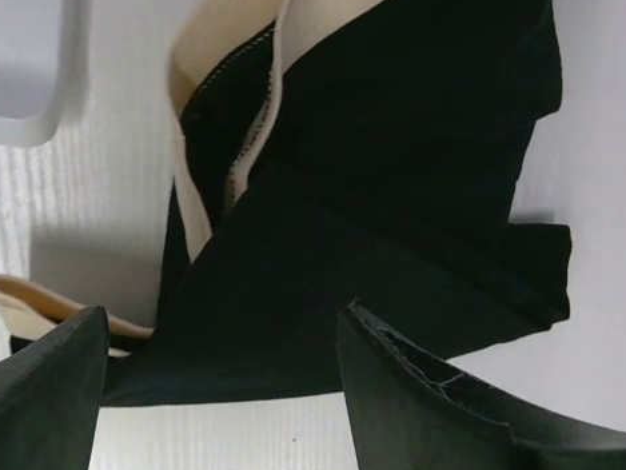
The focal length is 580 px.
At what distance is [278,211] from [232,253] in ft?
0.07

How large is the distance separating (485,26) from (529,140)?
0.175 feet

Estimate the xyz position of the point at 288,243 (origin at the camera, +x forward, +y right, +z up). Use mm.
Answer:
(205, -9, -3)

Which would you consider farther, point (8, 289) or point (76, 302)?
point (76, 302)

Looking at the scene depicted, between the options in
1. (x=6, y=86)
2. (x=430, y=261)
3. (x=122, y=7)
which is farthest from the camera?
(x=430, y=261)

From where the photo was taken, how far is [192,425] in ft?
0.84

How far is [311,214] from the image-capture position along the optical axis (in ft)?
0.67

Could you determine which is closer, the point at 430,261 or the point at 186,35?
the point at 186,35

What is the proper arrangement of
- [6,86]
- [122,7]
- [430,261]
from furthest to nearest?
[430,261], [122,7], [6,86]

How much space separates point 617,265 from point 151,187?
19.8cm

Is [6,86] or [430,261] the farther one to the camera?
[430,261]

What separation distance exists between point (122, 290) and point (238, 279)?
58 millimetres

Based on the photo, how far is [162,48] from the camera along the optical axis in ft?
0.67

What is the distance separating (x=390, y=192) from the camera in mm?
217

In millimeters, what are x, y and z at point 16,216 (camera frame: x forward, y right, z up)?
(212, -116, 7)

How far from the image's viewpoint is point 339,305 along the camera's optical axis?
218mm

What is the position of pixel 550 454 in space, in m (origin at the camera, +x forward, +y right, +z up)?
(0.054, 0.021, -0.020)

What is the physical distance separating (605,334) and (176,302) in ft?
0.64

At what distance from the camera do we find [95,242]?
0.724ft

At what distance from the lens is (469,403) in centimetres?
8.7

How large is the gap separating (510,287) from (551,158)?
5.4 centimetres

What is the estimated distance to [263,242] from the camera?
7.97 inches

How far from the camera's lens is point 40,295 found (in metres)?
0.20
